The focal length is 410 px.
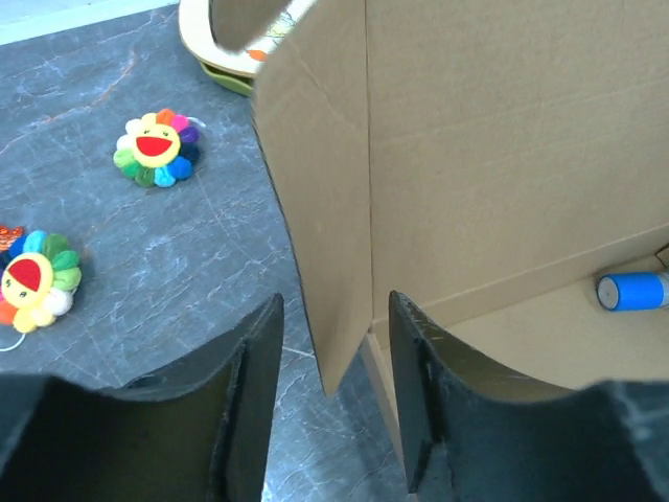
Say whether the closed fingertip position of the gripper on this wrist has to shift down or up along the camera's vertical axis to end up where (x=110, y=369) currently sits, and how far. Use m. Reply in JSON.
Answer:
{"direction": "down", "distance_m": 0.062}

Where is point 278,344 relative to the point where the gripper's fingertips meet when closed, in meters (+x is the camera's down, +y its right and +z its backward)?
(0.012, -0.019, 0.015)

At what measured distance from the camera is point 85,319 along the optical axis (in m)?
0.29

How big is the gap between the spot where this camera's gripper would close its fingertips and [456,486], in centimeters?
8.5

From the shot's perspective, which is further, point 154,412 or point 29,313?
point 29,313

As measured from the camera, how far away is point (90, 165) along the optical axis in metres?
0.35

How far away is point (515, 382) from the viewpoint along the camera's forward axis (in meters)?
0.07

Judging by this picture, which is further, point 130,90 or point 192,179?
point 130,90

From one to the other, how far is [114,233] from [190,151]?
0.09 metres

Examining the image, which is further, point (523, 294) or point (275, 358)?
point (523, 294)

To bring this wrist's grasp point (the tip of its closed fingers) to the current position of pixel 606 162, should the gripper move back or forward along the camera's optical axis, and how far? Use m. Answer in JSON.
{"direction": "forward", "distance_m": 0.056}

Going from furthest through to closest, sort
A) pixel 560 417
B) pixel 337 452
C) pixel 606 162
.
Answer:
pixel 337 452
pixel 606 162
pixel 560 417

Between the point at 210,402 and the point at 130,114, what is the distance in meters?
0.38

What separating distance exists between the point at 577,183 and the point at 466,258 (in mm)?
68

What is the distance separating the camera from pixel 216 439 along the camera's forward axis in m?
0.07

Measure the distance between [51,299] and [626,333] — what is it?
1.350 ft

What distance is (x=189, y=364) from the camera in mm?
84

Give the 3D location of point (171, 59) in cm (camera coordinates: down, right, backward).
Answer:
(-19.3, -16.7, -40.4)

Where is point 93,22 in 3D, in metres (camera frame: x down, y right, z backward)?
(-0.242, -0.259, -0.426)

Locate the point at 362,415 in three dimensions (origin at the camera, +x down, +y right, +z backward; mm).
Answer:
(108, 15, -272)

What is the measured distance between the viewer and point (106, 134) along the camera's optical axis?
364mm

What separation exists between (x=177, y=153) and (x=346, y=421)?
0.817ft

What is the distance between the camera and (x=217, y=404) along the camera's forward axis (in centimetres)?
7.0

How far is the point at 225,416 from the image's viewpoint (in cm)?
7.5

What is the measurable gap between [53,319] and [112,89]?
0.23m

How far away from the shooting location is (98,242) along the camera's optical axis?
32.0cm

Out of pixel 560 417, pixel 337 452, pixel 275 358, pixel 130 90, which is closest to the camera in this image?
pixel 560 417
